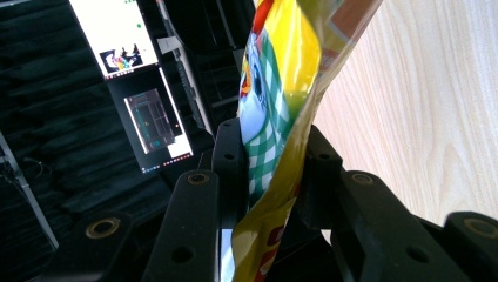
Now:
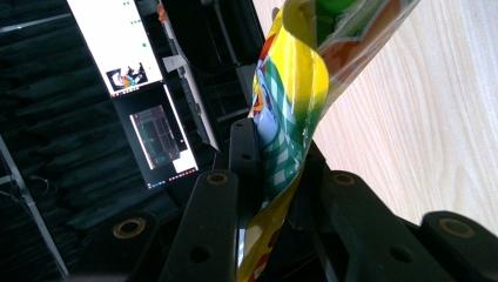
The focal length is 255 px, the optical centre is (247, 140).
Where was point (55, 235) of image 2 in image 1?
[50, 217]
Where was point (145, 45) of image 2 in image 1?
[139, 25]
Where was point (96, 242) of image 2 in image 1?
on the gripper
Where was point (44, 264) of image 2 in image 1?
[39, 246]
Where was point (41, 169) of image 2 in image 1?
[35, 152]
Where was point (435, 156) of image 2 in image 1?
[424, 135]
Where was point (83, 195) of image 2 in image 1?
[78, 178]
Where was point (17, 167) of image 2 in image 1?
[10, 149]
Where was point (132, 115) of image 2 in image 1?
[126, 98]
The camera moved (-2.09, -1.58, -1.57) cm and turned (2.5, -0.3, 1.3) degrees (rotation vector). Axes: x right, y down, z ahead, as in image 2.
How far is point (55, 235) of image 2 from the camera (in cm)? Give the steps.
In image 1: (50, 217)
Lens distortion: small
Corrected for the turn = (50, 217) rotated by (-2.5, 0.3, -1.3) degrees = (51, 233)
Disparity in x = 51 − 55 = -4 px, too small to triangulate
Depth ≈ 201.6 cm
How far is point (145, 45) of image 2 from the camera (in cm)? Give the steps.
In image 1: (139, 25)
Lens distortion: small
Corrected for the turn = (139, 25) rotated by (-2.5, 0.3, -1.3) degrees = (140, 41)
Disparity in x = 140 − 145 = -5 px, too small to triangulate
Depth ≈ 159.0 cm
